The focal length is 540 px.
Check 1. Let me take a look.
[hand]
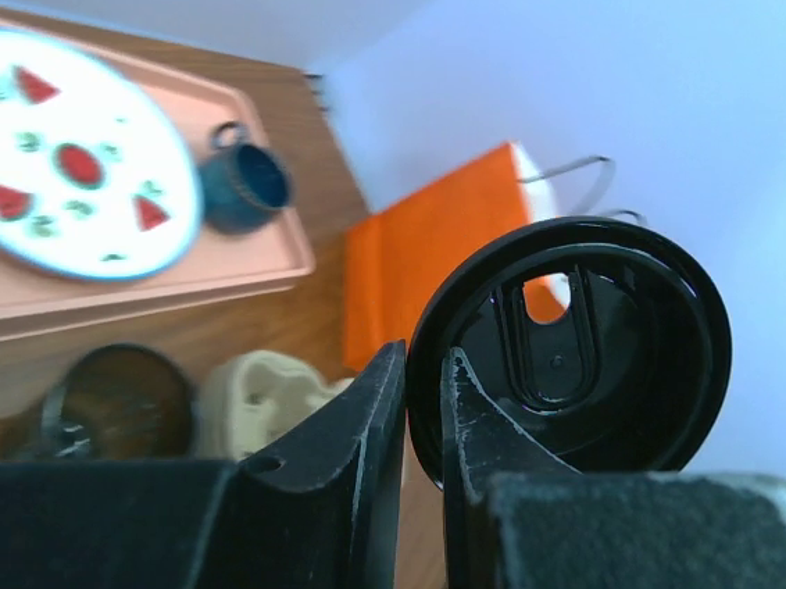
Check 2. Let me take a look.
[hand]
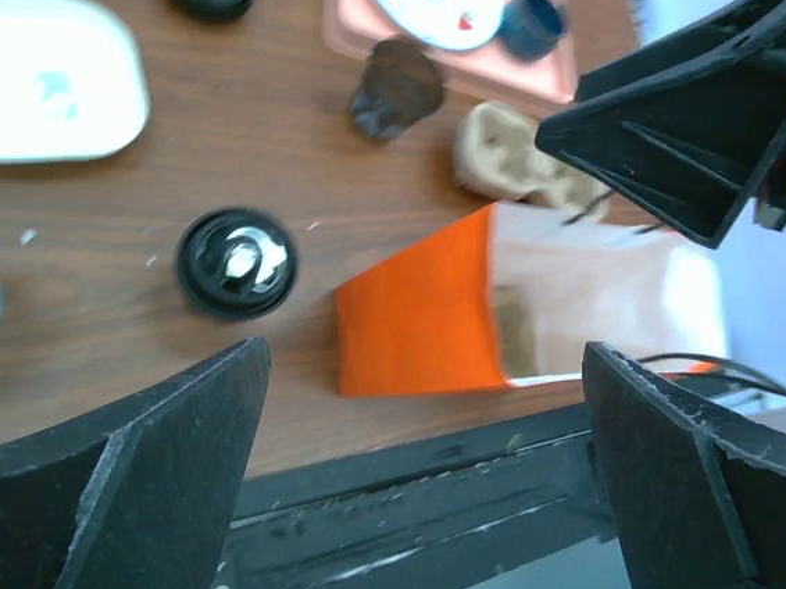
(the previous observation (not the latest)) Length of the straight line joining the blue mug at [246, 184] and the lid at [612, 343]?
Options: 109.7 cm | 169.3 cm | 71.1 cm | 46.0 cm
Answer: 46.0 cm
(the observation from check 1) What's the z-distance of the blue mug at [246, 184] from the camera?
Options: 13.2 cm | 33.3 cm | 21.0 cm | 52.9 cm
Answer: 52.9 cm
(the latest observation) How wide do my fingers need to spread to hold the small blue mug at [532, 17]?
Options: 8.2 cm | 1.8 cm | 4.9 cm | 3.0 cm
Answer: 8.2 cm
